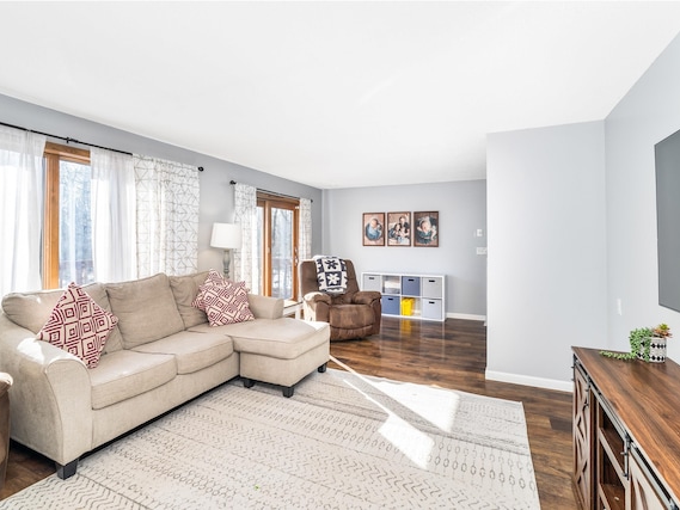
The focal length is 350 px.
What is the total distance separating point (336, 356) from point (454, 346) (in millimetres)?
1535

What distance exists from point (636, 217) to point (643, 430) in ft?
5.73

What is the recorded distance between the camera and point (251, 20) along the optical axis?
1640mm

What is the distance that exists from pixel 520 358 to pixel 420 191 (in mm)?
3732

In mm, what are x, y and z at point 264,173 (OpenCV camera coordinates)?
(-1158, -1237, 5330)

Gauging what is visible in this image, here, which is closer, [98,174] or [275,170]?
[98,174]

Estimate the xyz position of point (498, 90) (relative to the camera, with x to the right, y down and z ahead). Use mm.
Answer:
(1079, -1126, 2467)

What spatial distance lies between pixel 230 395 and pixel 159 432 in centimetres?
66

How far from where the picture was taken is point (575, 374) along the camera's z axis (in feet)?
6.37

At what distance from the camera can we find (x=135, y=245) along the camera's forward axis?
337cm

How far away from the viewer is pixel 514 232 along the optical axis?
10.9 feet

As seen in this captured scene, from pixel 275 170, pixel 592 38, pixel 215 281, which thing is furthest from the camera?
pixel 275 170

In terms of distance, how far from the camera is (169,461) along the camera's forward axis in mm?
2021

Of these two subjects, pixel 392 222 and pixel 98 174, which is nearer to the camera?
pixel 98 174

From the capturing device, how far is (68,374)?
6.06ft

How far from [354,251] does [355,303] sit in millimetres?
2183

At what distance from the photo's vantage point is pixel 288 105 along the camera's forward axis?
2683mm

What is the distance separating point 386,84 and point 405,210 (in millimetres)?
4282

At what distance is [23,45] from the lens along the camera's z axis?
184cm

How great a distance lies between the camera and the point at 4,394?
1694mm

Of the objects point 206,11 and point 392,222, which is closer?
point 206,11

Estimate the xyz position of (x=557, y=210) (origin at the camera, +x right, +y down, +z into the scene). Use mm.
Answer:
(1886, -385, 3170)

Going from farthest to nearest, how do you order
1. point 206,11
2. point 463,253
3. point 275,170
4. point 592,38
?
1. point 463,253
2. point 275,170
3. point 592,38
4. point 206,11
